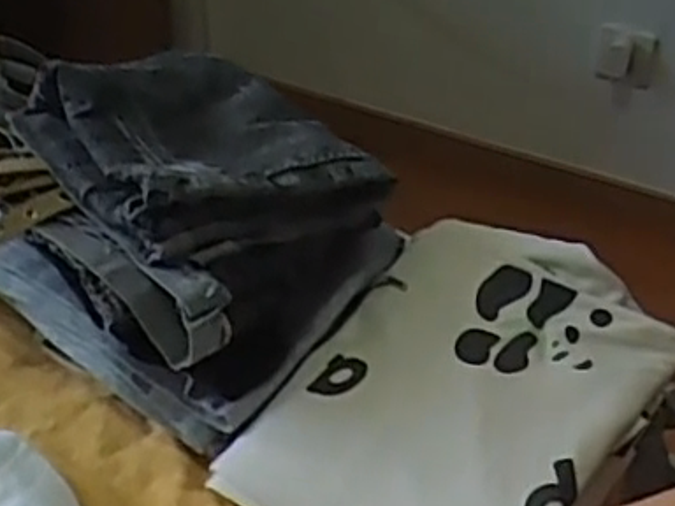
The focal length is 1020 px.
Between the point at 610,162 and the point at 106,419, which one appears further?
the point at 610,162

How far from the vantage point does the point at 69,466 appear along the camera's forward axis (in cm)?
69.2

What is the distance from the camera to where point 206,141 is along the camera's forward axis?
28.19 inches

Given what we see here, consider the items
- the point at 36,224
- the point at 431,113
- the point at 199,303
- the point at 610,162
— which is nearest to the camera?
the point at 199,303

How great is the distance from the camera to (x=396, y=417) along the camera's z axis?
2.082 feet

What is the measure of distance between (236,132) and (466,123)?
912 millimetres

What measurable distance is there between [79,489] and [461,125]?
105.0 cm

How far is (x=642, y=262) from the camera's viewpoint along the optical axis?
1.458m

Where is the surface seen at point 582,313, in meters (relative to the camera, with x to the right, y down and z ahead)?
(0.161, 0.040, 0.663)

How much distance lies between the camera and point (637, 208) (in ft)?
4.926

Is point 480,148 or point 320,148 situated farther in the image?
point 480,148

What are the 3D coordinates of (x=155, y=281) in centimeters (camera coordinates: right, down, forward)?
(-11.0, 1.7, 63.4)

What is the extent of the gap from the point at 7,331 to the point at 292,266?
25.1 cm

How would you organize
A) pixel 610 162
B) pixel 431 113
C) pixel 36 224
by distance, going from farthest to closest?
pixel 431 113 > pixel 610 162 > pixel 36 224

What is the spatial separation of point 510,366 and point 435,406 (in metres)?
0.055

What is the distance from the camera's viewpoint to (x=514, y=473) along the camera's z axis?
1.956 ft

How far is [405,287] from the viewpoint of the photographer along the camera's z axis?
0.708 m

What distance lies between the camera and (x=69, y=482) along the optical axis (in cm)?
67.8

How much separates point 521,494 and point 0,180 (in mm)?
389

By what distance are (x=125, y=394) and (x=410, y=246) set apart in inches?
8.62

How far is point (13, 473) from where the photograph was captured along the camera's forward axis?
2.149ft

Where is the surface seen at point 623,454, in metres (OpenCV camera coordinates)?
(0.180, 0.127, 0.635)
